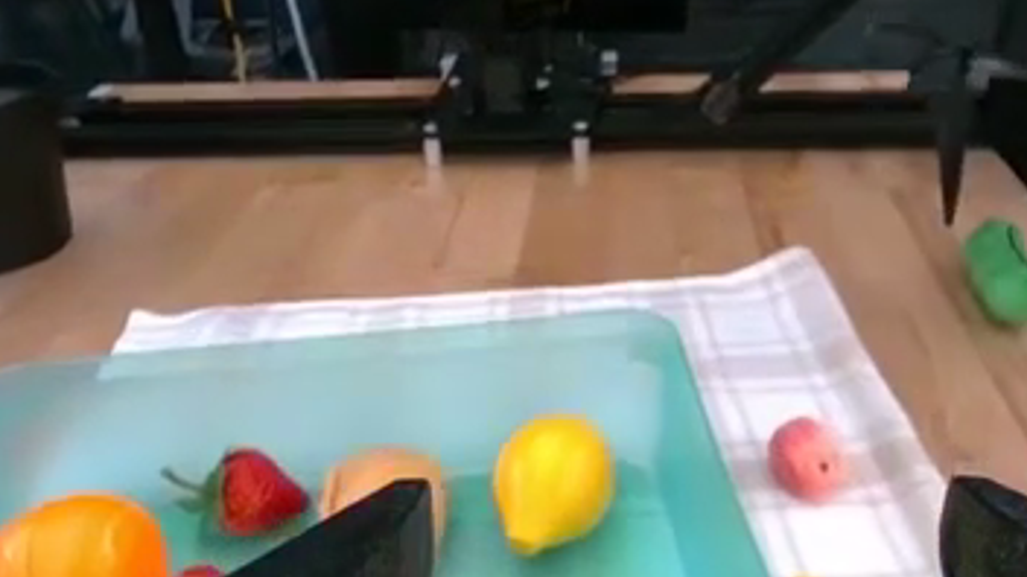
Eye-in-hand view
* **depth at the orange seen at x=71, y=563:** 29 centimeters.
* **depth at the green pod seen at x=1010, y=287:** 47 centimeters.
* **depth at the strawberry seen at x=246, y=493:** 34 centimeters.
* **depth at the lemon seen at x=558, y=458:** 33 centimeters.
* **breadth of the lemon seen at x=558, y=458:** 4 centimeters.
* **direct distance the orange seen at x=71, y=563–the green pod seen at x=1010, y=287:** 42 centimeters.
